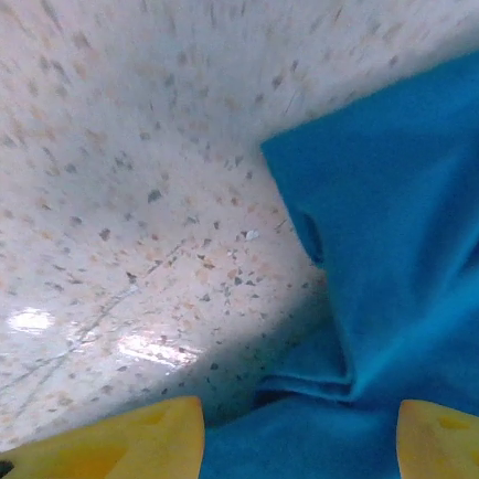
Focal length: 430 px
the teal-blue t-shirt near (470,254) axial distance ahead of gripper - 5 centimeters
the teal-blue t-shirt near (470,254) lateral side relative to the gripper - right
